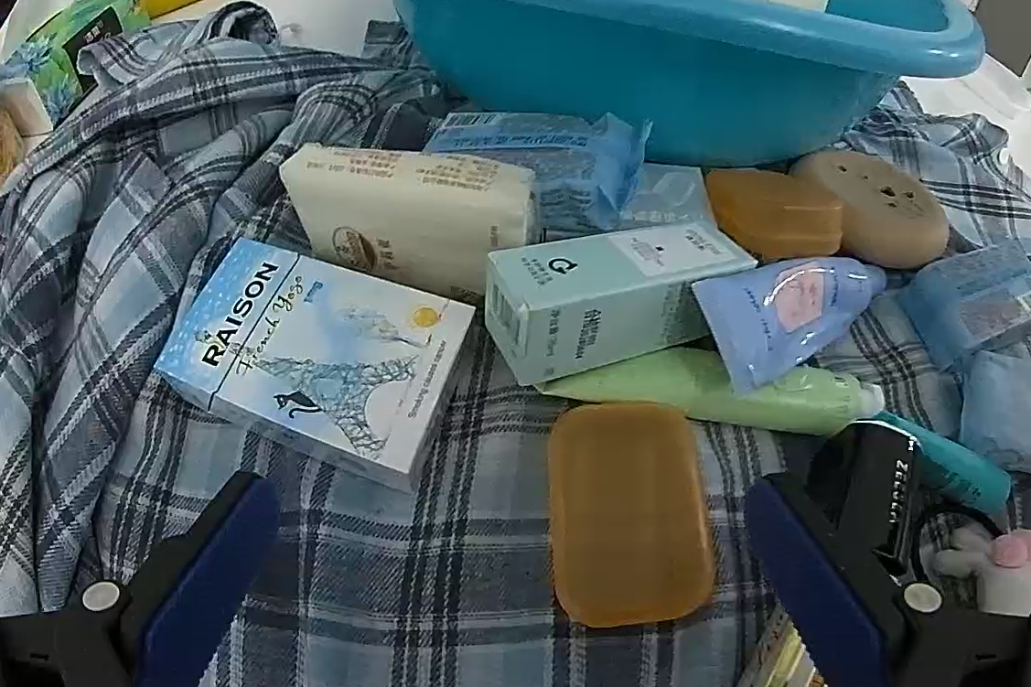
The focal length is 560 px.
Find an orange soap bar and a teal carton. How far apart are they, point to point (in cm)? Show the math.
Orange soap bar: pixel (628, 498), depth ≈ 13.9 cm
Teal carton: pixel (576, 304), depth ≈ 14.0 cm
Gap in the image plane ≈ 5.2 cm
Depth gap = 14.0 - 13.9 = 0.1 cm
Straight-line distance = √(gap in the image plane² + depth gap²) = √(5.2² + 0.1²) = 5.2 cm
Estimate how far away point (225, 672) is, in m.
0.117
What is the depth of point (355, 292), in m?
0.168
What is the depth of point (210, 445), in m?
0.160
